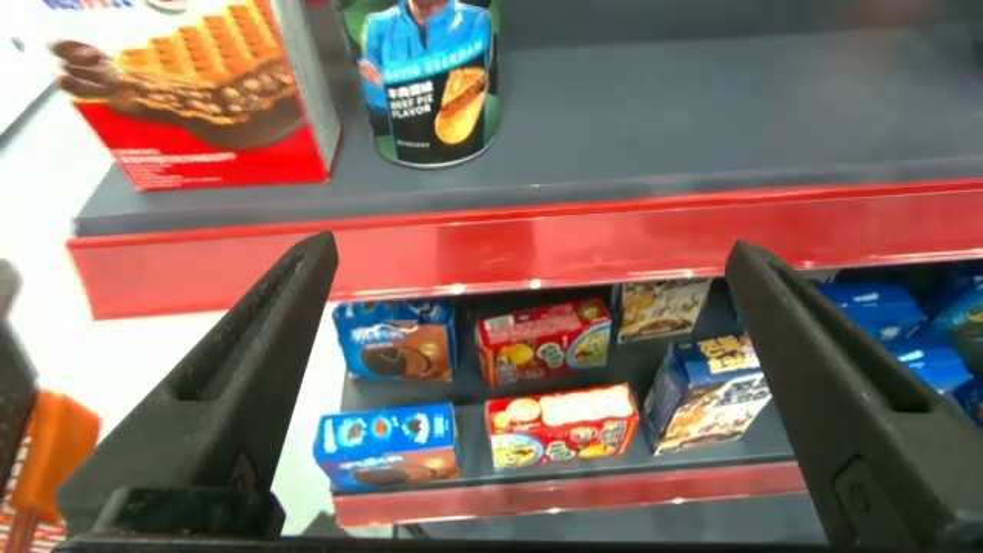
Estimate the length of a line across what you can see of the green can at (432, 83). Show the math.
Actual size: about 6.1 cm
Opposite edges: (361, 83), (496, 83)
Size in pixels = 496 - 361 = 135 px
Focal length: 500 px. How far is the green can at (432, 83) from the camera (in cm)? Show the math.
Distance from the camera = focal length * actual size / size in pixels = 500 * 6.1 / 135 = 22.6 cm
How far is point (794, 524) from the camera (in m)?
0.607
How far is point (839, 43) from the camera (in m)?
0.314
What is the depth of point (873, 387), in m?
0.083
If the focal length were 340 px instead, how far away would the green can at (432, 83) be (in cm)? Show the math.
Distance from the camera = focal length * actual size / size in pixels = 340 * 6.1 / 135 = 15.4 cm
